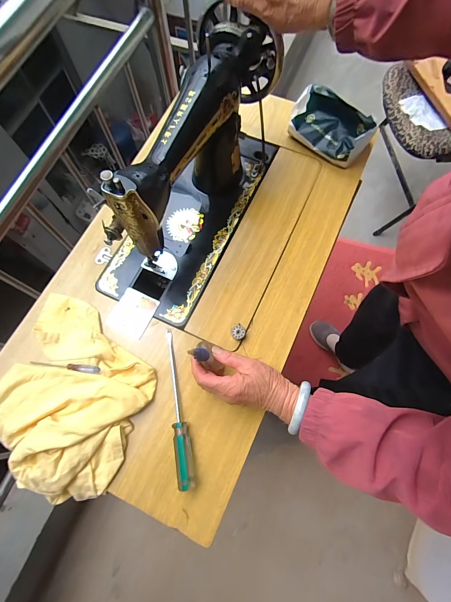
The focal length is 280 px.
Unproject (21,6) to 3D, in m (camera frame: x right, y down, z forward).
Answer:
(-0.338, -0.481, 0.496)

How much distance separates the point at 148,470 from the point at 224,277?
0.327 m

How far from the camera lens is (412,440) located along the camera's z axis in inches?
11.55

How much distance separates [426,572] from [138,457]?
99.7 cm

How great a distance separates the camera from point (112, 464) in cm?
37.6

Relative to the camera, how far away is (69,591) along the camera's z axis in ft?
2.843

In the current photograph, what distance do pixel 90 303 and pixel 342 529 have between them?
114.2cm

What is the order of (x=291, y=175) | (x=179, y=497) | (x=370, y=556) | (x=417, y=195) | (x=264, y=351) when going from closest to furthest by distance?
(x=179, y=497) → (x=264, y=351) → (x=291, y=175) → (x=370, y=556) → (x=417, y=195)

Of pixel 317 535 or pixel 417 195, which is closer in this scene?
pixel 317 535

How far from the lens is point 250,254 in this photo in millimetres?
515

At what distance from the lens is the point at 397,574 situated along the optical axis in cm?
87.5

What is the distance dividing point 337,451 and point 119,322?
14.41 inches

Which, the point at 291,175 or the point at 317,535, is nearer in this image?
the point at 291,175

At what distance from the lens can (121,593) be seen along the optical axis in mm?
905

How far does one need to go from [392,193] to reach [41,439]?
5.216 ft

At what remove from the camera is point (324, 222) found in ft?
1.761

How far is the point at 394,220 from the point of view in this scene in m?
1.256

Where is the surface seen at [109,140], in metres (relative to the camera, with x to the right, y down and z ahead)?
(-0.317, -0.431, 0.794)

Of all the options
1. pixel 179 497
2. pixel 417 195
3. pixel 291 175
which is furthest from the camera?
pixel 417 195

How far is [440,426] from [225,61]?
1.754ft

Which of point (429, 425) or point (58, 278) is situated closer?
point (429, 425)

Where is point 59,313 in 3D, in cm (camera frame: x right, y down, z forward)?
(-28.2, 2.3, 46.7)

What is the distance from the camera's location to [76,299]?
0.474 m
